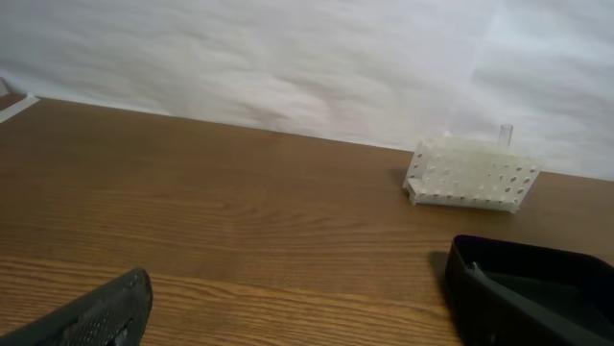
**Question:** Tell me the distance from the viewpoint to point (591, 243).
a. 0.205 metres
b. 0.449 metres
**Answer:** b. 0.449 metres

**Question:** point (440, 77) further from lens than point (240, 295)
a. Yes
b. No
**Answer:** a. Yes

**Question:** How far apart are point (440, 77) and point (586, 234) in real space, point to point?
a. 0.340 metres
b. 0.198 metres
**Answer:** a. 0.340 metres

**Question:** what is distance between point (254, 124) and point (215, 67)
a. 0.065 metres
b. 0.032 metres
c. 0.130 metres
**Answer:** c. 0.130 metres

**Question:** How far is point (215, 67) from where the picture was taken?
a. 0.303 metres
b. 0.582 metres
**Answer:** b. 0.582 metres

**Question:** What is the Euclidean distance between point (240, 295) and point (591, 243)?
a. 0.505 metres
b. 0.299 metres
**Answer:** a. 0.505 metres

